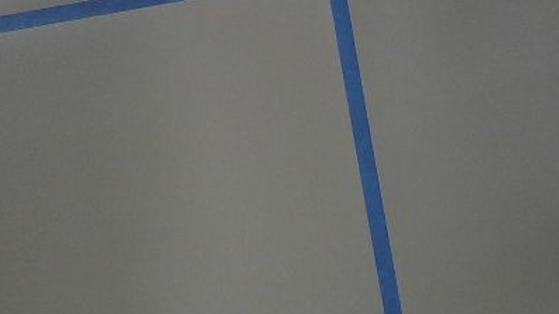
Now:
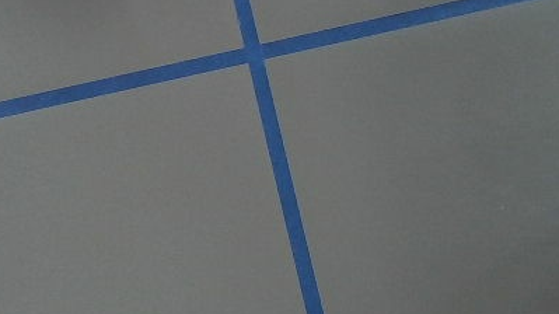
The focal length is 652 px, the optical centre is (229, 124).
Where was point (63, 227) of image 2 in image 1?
[125, 137]
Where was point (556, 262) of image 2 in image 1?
out of view
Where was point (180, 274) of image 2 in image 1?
[242, 191]
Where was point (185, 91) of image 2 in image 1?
[257, 3]
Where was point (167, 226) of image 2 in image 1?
[231, 142]
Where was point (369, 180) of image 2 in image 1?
[447, 107]
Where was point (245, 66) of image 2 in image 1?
out of view
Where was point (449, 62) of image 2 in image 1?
out of view
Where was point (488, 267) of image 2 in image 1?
out of view
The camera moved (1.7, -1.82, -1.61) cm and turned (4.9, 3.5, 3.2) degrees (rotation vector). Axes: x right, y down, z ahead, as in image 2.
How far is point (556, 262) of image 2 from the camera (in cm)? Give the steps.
In image 1: out of view, so can't triangulate
Estimated depth: about 39.6 cm
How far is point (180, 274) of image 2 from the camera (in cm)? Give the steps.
In image 1: (242, 191)
Lens distortion: small
Without the rotation = (242, 191) rotated by (-4.9, -3.5, -3.2) degrees = (207, 248)
Shift in x = 207 - 180 = 27 px
Pixels from centre = 207 - 229 = -22 px
Depth = (focal length * move right - pixels from centre * move ahead) / shift = (652 * 1.7 - (-22) * (-1.61)) / 27 = (1108.4 - 35.42) / 27 = 1072.98 / 27 = 39.7 cm
